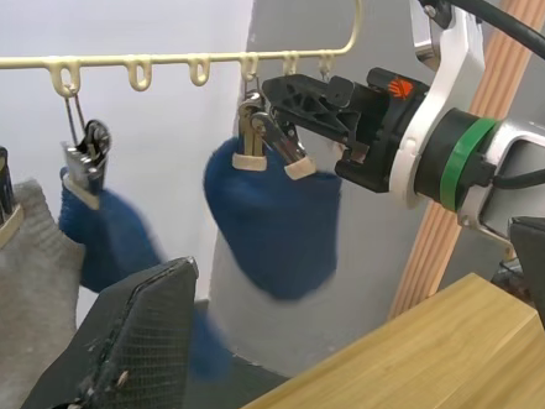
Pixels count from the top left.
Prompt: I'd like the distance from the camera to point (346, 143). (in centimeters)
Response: 24.0cm

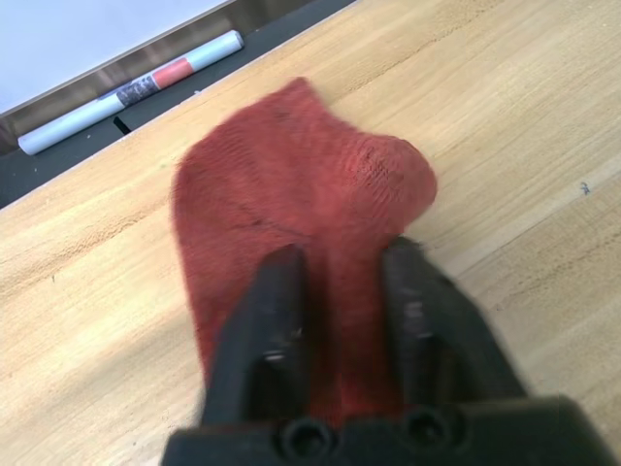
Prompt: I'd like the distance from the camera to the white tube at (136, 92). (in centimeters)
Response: 89.8cm

